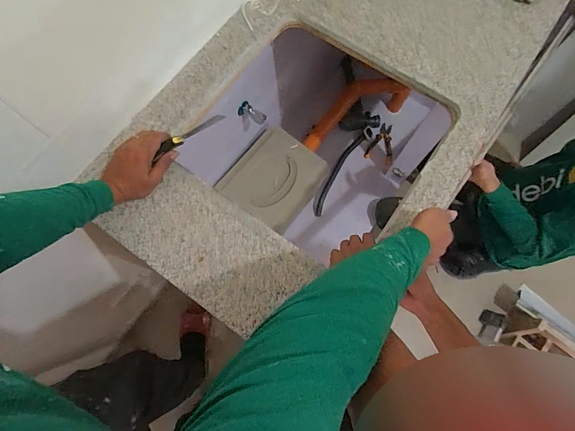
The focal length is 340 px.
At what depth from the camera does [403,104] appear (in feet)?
4.708

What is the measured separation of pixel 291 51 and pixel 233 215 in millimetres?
686

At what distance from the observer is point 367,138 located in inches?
56.35

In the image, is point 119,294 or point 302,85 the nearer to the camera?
point 119,294

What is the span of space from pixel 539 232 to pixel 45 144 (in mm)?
1091

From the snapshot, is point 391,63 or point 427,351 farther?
point 391,63

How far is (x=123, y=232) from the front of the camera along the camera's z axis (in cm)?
61.2

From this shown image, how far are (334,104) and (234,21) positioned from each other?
531 millimetres

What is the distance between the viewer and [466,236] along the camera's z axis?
1.082m

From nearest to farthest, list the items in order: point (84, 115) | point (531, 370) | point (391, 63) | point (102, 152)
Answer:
point (84, 115)
point (102, 152)
point (391, 63)
point (531, 370)

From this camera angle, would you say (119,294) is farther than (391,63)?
Yes

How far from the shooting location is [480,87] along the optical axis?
0.698 metres

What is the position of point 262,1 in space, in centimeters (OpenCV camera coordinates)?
(-5.4, -47.1, 75.6)

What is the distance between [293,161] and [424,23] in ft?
1.791

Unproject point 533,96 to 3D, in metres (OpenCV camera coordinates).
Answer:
(0.994, -0.479, 1.388)

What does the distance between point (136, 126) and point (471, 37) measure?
0.721 m

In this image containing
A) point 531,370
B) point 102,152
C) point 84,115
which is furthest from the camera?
point 531,370

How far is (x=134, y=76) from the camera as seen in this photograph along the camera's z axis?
643 millimetres

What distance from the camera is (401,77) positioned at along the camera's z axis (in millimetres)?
720

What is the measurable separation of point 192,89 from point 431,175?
0.504m

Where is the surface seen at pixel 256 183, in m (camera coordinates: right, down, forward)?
(-0.102, -0.105, 1.117)

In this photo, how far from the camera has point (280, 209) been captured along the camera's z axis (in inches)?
43.78

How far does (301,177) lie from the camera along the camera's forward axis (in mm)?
1143
